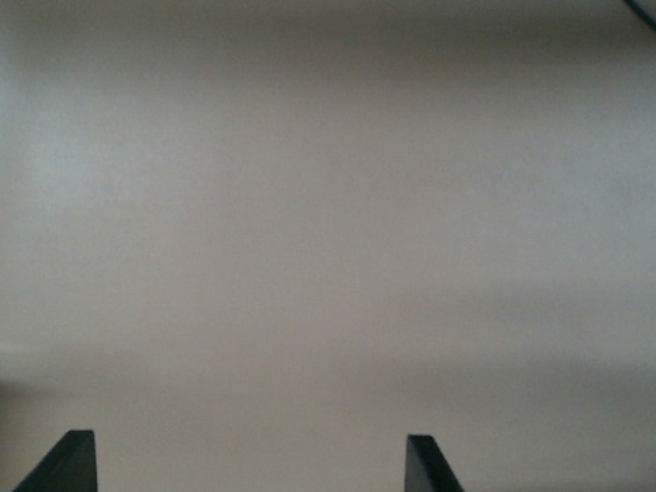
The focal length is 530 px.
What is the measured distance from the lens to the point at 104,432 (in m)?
0.498

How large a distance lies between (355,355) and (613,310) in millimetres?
249

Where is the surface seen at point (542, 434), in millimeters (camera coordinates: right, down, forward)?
(206, 183, 521)

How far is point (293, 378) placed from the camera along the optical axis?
0.505 meters

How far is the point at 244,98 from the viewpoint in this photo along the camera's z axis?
0.489m

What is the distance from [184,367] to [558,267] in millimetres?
368

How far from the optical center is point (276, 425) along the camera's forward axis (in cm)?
50.7

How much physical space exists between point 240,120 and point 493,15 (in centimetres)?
25.2

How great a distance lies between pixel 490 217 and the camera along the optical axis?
507mm

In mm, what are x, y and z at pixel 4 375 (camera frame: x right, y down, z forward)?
(-316, 127, 489)

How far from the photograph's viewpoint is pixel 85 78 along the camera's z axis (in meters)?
0.480

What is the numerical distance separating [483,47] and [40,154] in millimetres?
427

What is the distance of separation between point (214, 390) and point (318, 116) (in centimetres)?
27.9

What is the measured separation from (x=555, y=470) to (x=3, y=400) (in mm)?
544

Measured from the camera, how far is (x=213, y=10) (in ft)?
1.585

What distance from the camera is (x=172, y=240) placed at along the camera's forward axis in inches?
19.36

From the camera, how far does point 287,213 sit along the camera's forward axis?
1.629 feet

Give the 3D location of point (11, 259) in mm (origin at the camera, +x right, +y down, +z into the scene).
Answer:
(-304, 13, 484)
